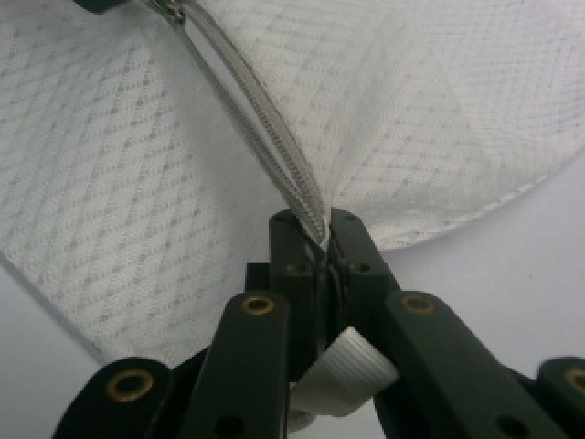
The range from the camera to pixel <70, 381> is 12.5 centimetres.
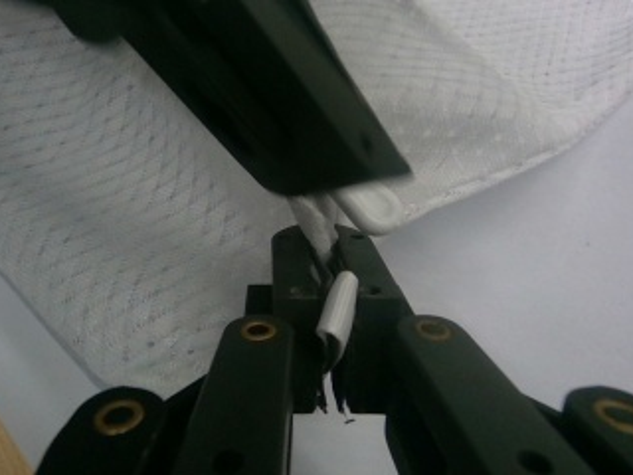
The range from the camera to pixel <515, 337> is 16.4 centimetres.
